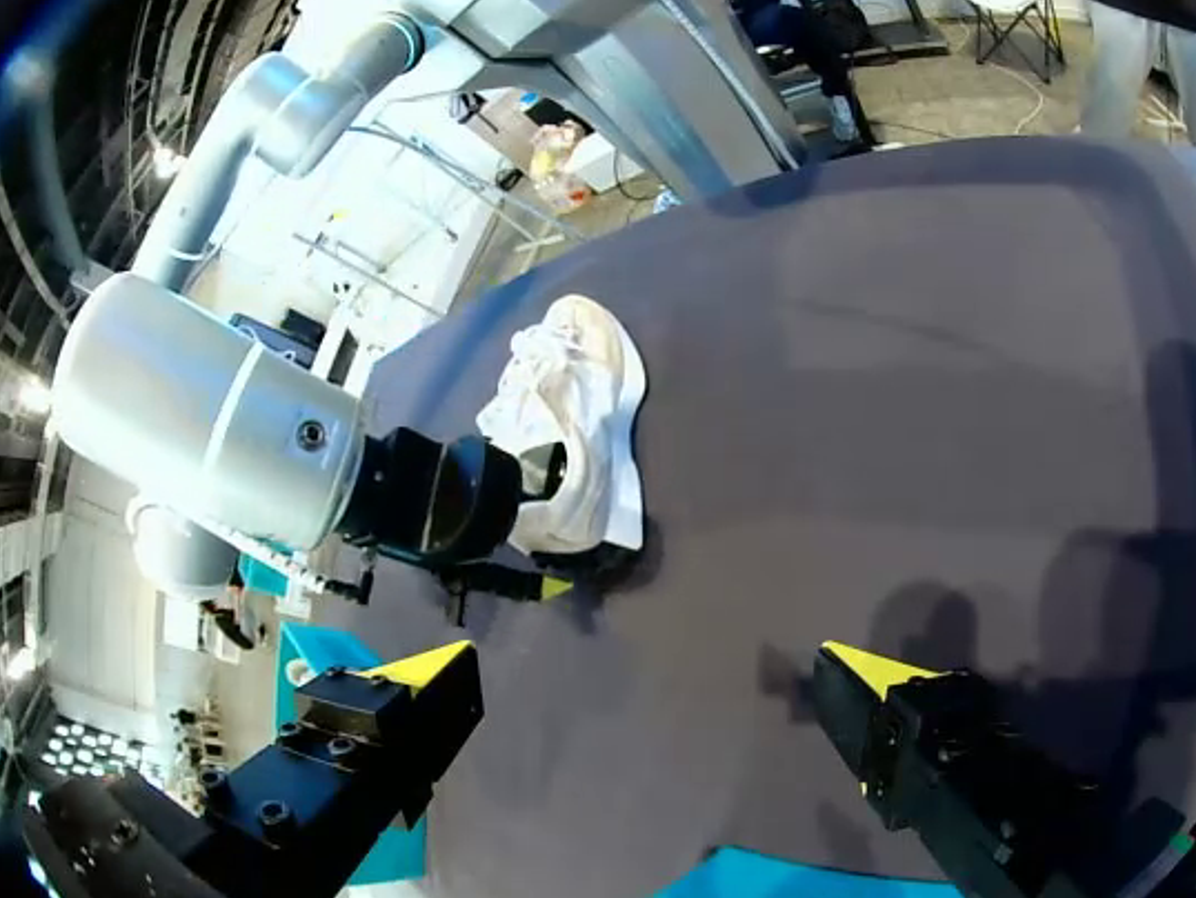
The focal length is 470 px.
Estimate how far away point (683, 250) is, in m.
0.49
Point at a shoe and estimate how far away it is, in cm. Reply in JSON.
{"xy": [572, 385], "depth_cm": 37.9}
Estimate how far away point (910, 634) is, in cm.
25.3
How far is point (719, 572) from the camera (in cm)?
34.7
